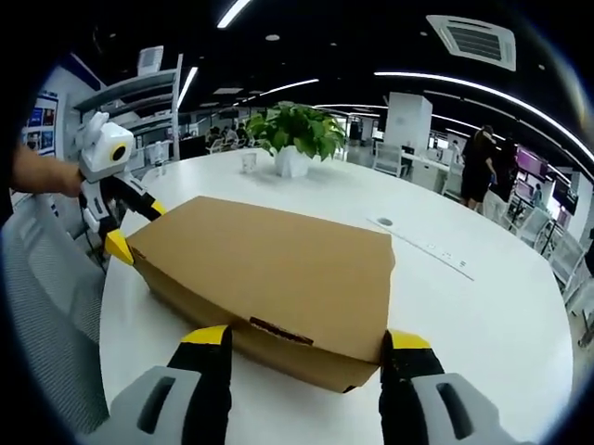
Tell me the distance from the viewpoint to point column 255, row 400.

128mm

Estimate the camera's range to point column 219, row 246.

158mm

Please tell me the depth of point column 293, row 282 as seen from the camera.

128mm

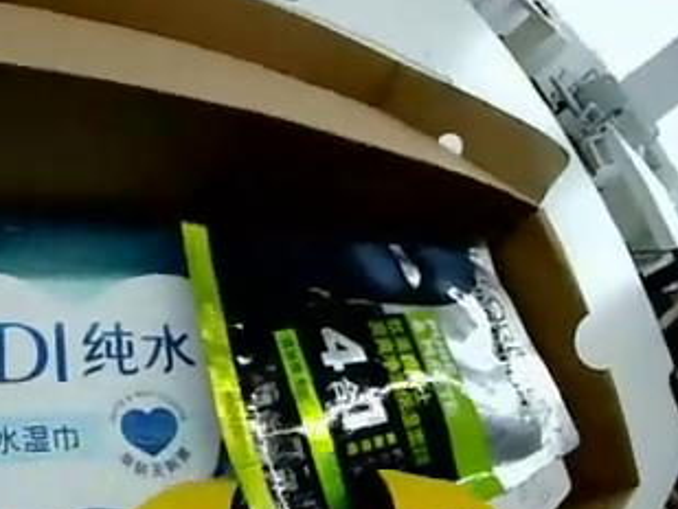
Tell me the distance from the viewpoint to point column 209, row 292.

129mm

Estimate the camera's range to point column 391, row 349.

153mm

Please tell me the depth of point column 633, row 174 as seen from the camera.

1930mm

